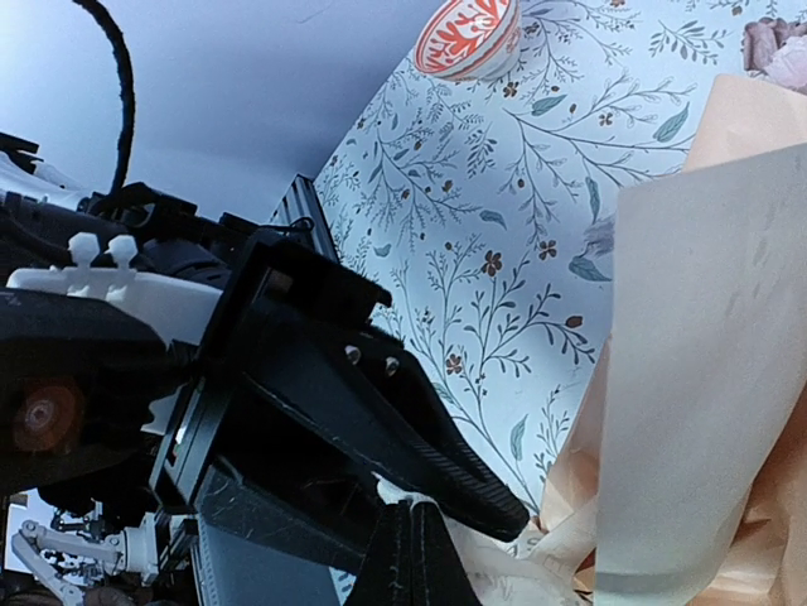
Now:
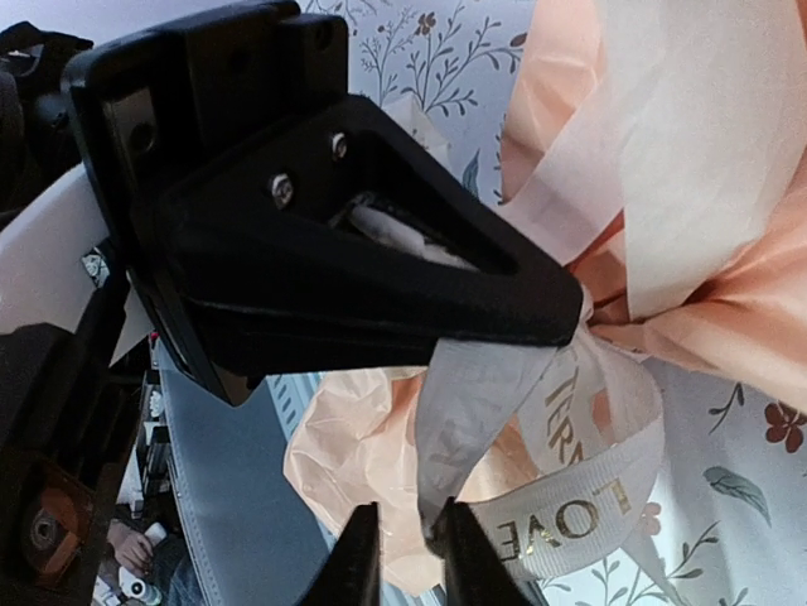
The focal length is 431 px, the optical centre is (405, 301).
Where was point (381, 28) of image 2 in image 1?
[449, 245]
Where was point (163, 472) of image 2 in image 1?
[184, 555]
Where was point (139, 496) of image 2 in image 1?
[154, 570]
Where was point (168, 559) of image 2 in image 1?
out of view
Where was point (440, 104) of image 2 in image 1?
[499, 357]
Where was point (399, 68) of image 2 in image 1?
[463, 302]
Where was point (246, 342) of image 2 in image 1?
moved
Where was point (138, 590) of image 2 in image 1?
out of view
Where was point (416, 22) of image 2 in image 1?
[483, 256]
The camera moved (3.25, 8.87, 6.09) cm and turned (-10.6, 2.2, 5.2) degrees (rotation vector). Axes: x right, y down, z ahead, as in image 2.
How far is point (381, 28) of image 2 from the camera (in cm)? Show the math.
In image 1: (449, 245)
Lens distortion: too large to triangulate
Depth by eye ~ 26.9 cm
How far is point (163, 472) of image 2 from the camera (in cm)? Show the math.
In image 1: (184, 555)
Lens distortion: too large to triangulate
Depth by eye ~ 65.8 cm
